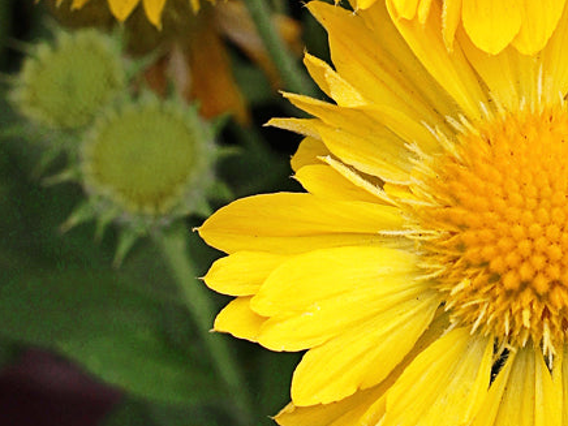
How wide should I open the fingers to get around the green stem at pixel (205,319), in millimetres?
Roughly 3 millimetres.
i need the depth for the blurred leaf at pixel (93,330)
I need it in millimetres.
Close to 266 millimetres.
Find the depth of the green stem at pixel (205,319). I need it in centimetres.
Roughly 25.0 centimetres.
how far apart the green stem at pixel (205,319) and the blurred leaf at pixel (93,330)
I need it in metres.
Estimated: 0.023 metres.
